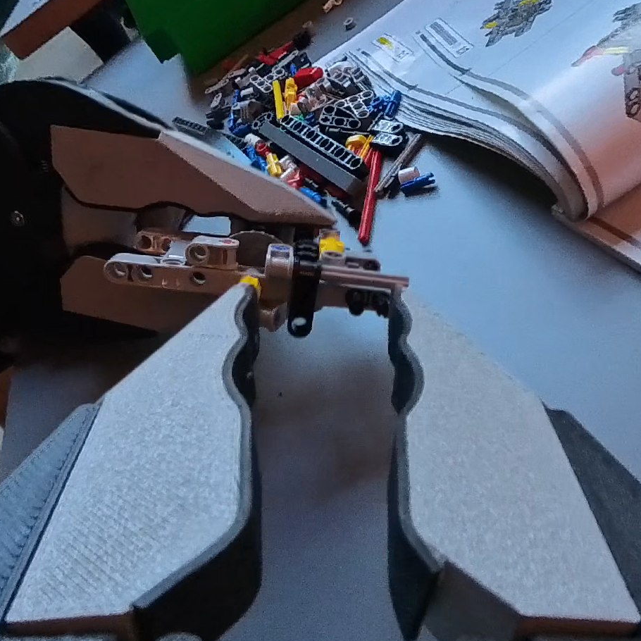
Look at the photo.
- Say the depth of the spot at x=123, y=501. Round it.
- Looking through the camera, the spot at x=123, y=501 is about 8 centimetres away.
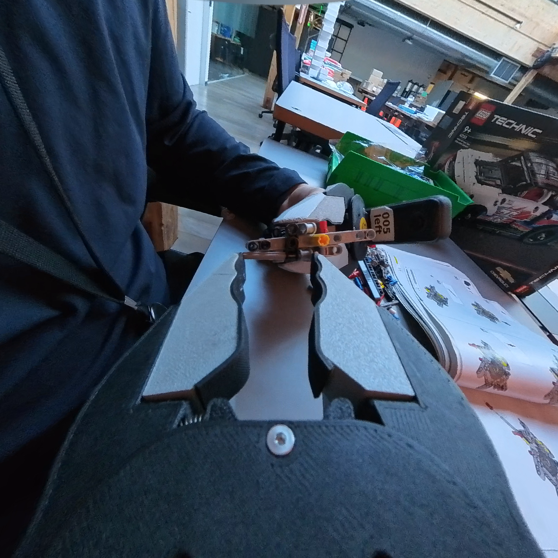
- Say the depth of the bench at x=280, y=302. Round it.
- Looking through the camera, the bench at x=280, y=302 is about 27 centimetres away.
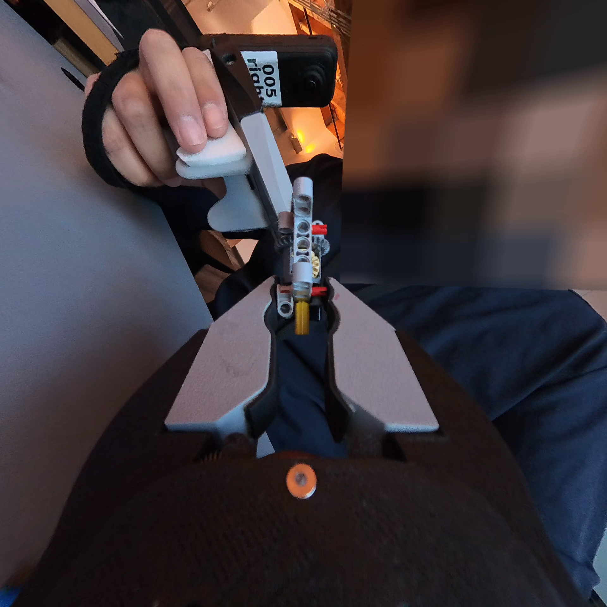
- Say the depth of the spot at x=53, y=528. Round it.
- Looking through the camera, the spot at x=53, y=528 is about 8 centimetres away.
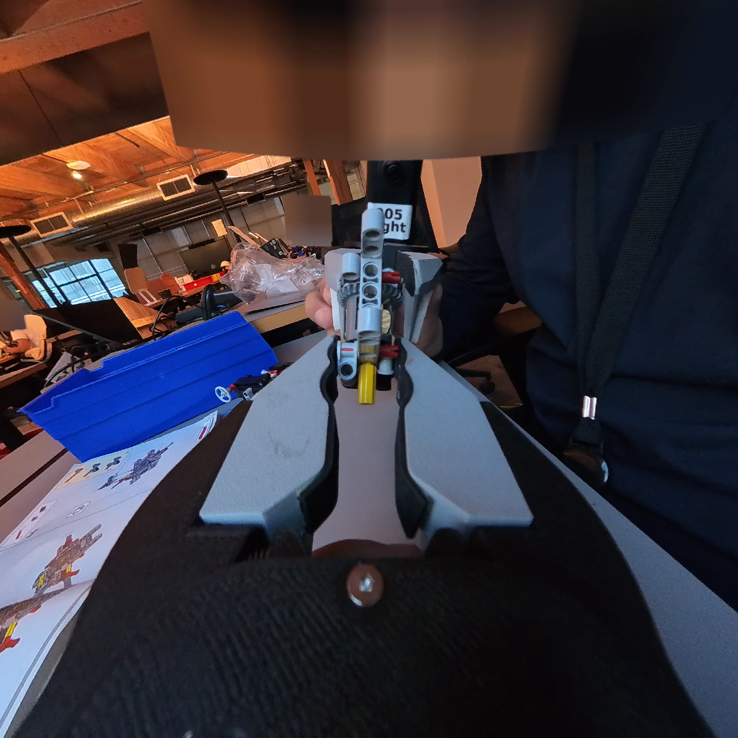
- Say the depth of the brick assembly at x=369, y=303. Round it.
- Looking through the camera, the brick assembly at x=369, y=303 is about 11 centimetres away.
